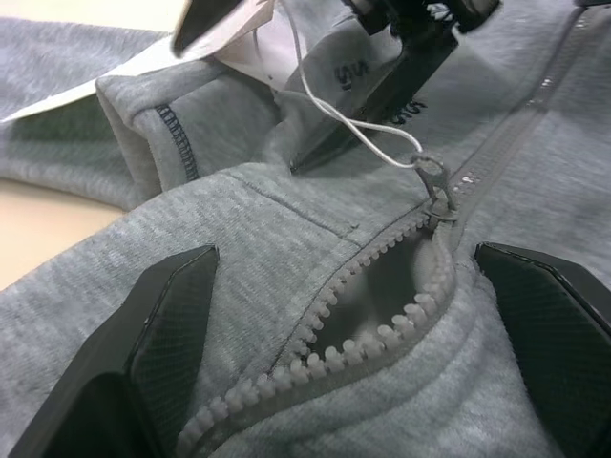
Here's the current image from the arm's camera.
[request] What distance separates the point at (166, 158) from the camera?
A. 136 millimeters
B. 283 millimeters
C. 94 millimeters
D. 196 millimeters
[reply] A
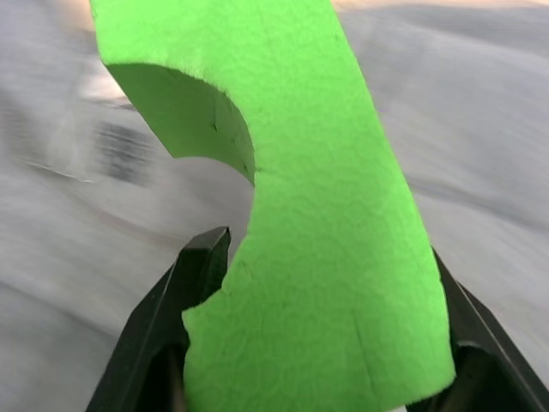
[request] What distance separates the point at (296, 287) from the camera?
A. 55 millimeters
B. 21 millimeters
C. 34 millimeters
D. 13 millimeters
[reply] A
